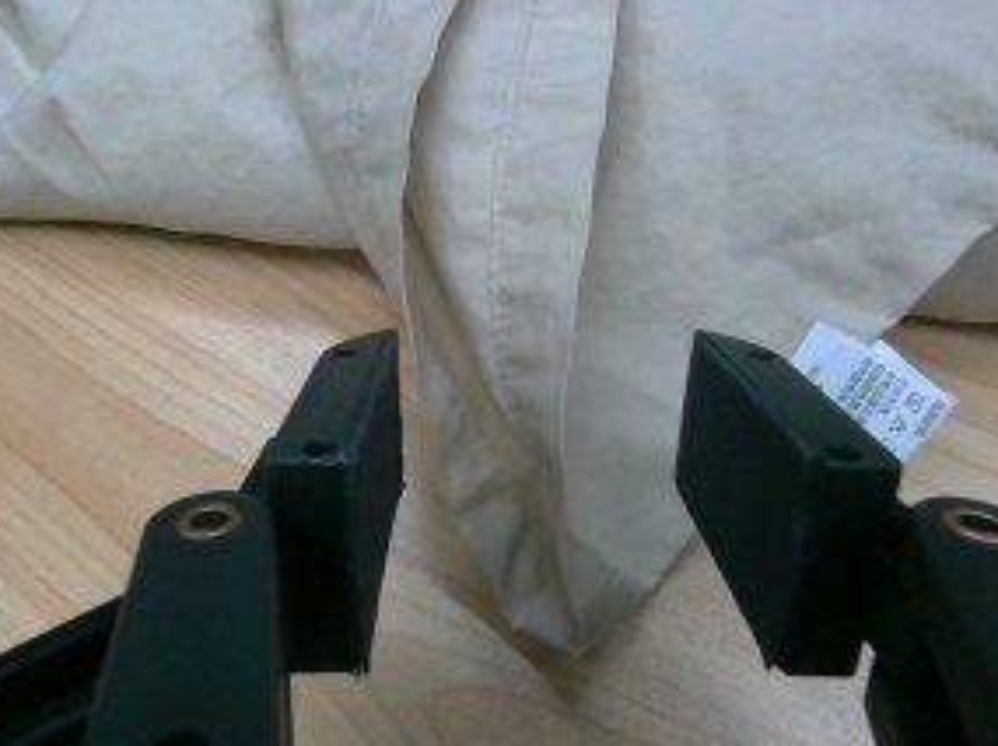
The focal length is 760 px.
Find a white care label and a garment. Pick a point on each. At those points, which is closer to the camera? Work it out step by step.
White care label: at (898, 404), depth ≈ 12.1 cm
Garment: at (635, 141), depth ≈ 14.4 cm
Depths: 12.1 < 14.4
Answer: white care label
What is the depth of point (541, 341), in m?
0.114
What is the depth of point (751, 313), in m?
0.138
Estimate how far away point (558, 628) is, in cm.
11.8
